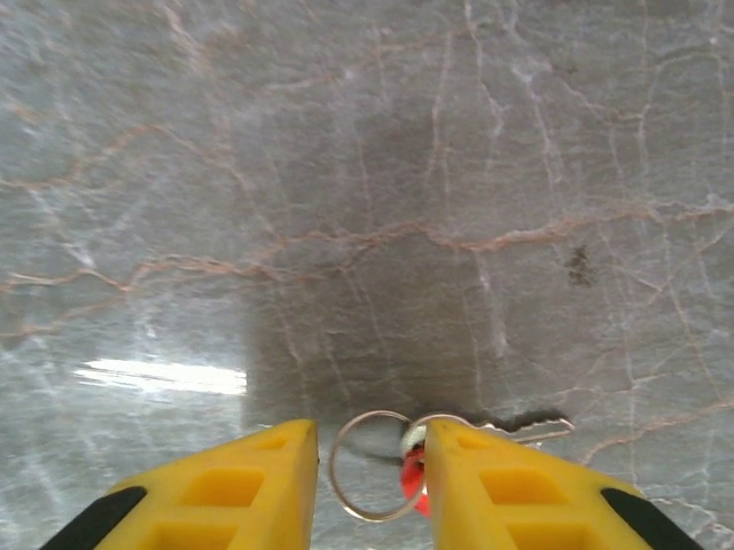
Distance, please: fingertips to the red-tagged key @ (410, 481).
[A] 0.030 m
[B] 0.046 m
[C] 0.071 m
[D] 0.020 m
D
